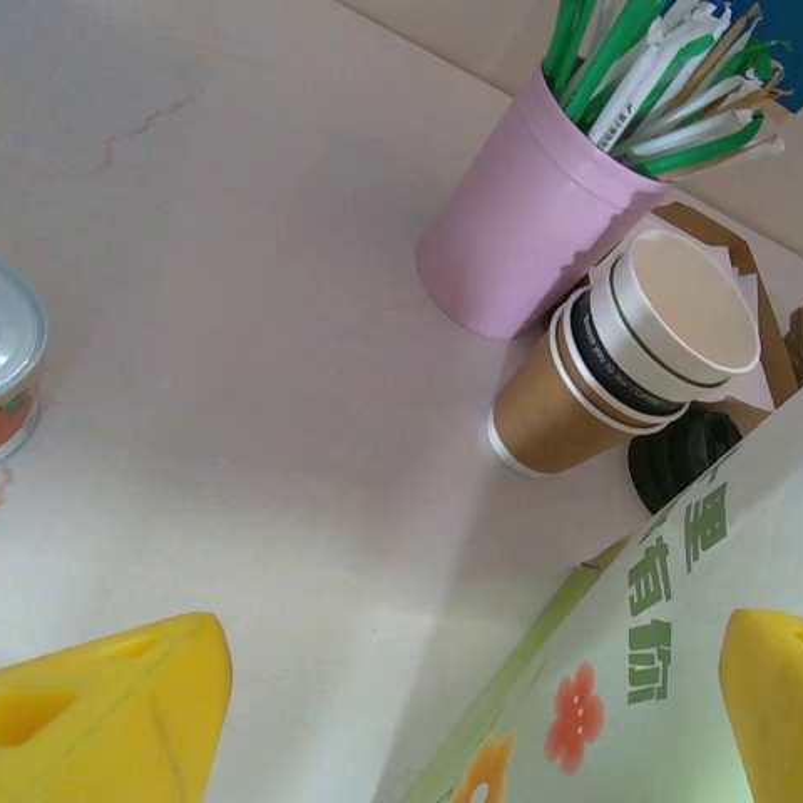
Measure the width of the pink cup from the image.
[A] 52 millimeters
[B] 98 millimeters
[B]
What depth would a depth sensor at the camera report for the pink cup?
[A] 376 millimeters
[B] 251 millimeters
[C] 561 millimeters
[A]
